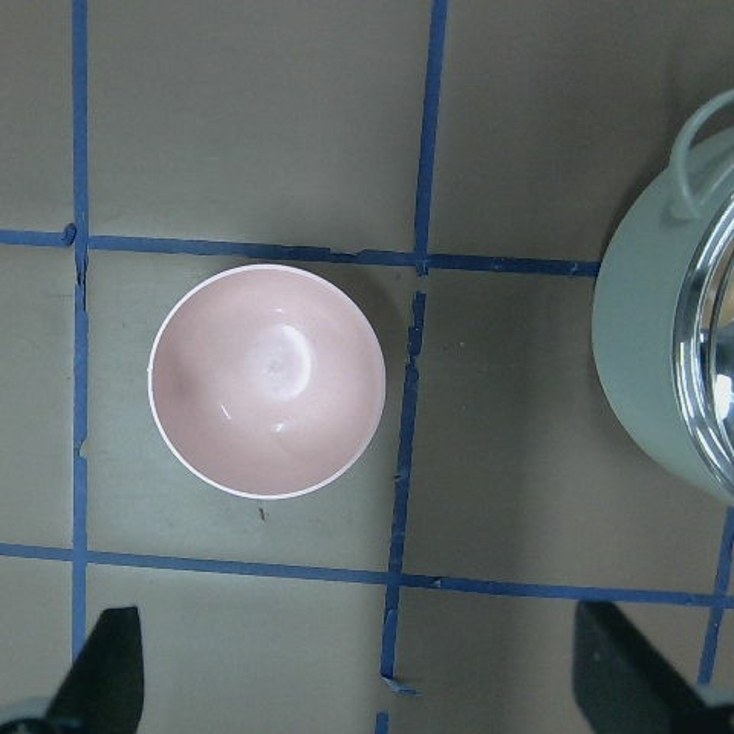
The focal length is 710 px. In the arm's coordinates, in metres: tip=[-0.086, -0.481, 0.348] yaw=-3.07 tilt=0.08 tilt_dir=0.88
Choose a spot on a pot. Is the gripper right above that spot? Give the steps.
Pot: at (688, 283)
Where the gripper would land: (342, 374)
Offset right in the image ≈ 0.178 m
Offset up in the image ≈ 0.065 m
Image right, in the arm's axes = (cos(yaw), sin(yaw)) = (cos(-3.07), sin(-3.07)) = (-0.997, -0.072)
Image up, in the arm's axes = (-sin(yaw), cos(yaw)) = (0.072, -0.997)
Move = offset right × image right + offset up × image up = 0.178 × (-0.997, -0.072) + 0.065 × (0.072, -0.997) = (-0.173, -0.078) m
Goal = tip + move = (-0.086, -0.481) + (-0.173, -0.078) = (-0.259, -0.559) m
Distance to move = √((-0.173)² + (-0.078)²) = 0.190 m
Lined up (within 0.02 m)? 0.190 ≥ 0.02, so no
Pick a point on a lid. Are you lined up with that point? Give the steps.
Lid: at (730, 378)
Where the gripper would land: (342, 374)
Offset right in the image ≈ 0.248 m
Offset up in the image ≈ 0.001 m
Image right, in the arm's axes = (cos(yaw), sin(yaw)) = (cos(-3.07), sin(-3.07)) = (-0.997, -0.072)
Image up, in the arm's axes = (-sin(yaw), cos(yaw)) = (0.072, -0.997)
Move = offset right × image right + offset up × image up = 0.248 × (-0.997, -0.072) + 0.001 × (0.072, -0.997) = (-0.247, -0.019) m
Goal = tip + move = (-0.086, -0.481) + (-0.247, -0.019) = (-0.333, -0.500) m
Distance to move = √((-0.247)² + (-0.019)²) = 0.248 m
Lined up (within 0.02 m)? 0.248 ≥ 0.02, so no
